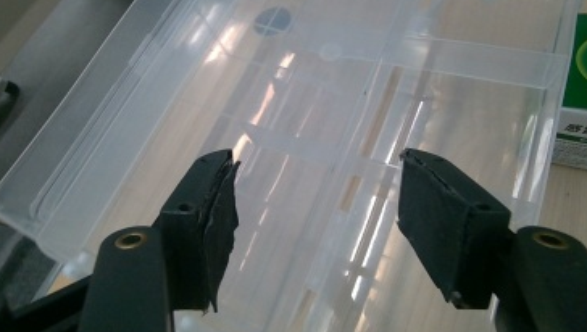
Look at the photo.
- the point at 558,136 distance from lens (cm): 26
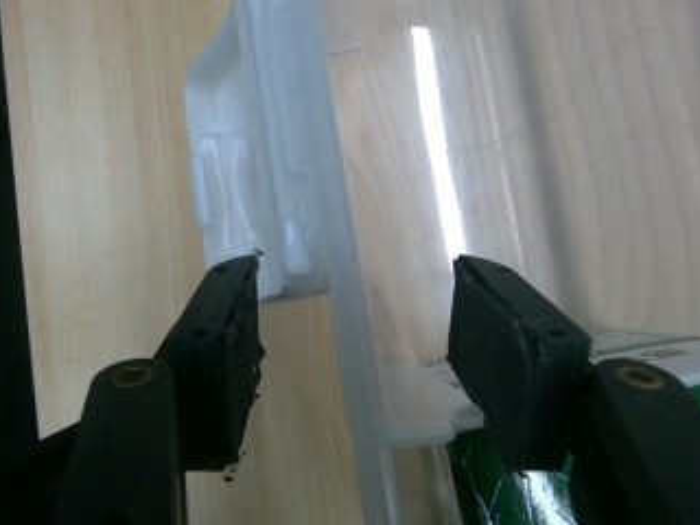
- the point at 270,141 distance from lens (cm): 9
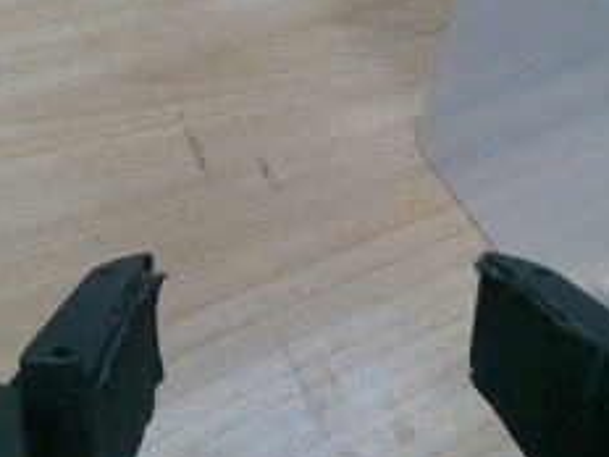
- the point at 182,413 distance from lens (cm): 16
